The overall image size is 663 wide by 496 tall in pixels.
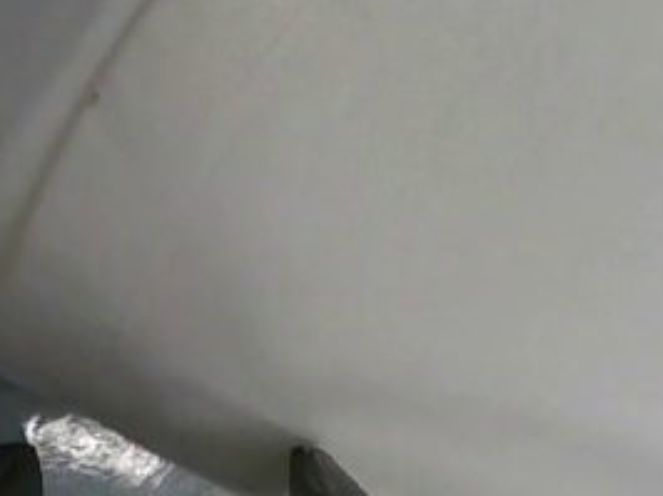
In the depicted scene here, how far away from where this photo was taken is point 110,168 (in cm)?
13.8

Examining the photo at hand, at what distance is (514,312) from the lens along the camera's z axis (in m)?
0.184

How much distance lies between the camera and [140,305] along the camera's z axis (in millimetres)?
147

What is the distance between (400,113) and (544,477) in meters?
0.087

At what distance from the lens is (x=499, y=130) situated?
17.0cm

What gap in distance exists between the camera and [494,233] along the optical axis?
17.6 cm

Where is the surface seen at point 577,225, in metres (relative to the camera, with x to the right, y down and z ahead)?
(0.044, -0.004, 0.185)

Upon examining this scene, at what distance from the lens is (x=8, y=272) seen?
0.135 m

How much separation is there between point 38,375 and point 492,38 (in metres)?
0.090

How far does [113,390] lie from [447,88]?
0.237ft

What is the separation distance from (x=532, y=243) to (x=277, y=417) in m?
0.056

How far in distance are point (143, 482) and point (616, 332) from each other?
0.326 ft

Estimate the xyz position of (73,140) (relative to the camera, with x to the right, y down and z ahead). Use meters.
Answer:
(-0.036, -0.015, 0.134)

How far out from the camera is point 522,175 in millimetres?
175

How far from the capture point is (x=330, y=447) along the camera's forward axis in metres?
0.173

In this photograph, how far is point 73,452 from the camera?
149 mm

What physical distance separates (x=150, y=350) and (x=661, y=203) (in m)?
0.104

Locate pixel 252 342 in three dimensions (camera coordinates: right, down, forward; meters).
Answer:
(-0.013, 0.016, 0.158)
